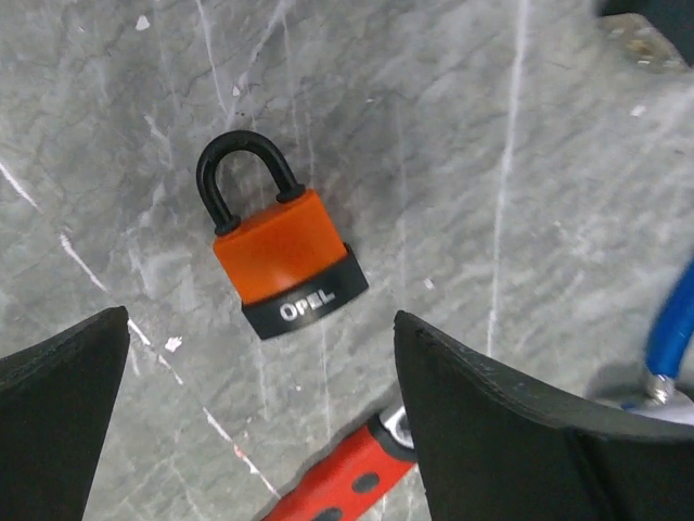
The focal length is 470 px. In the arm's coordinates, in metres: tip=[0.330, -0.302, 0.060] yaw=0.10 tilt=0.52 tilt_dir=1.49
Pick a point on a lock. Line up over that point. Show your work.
Lock: pixel (285, 257)
Where the gripper would land: (257, 291)
Error right in the image ≈ 0.010 m
Error up in the image ≈ 0.013 m
Image right, in the arm's axes = (cos(yaw), sin(yaw)) = (cos(0.10), sin(0.10)) = (0.995, 0.100)
Image up, in the arm's axes = (-sin(yaw), cos(yaw)) = (-0.100, 0.995)
Move = error right × image right + error up × image up = 0.010 × (0.995, 0.100) + 0.013 × (-0.100, 0.995) = (0.009, 0.014) m
Target = tip + move = (0.330, -0.302) + (0.009, 0.014) = (0.339, -0.288) m
Distance to move = √(0.009² + 0.014²) = 0.017 m
Already lined up (within 0.02 m)? 0.017 < 0.02, so yes
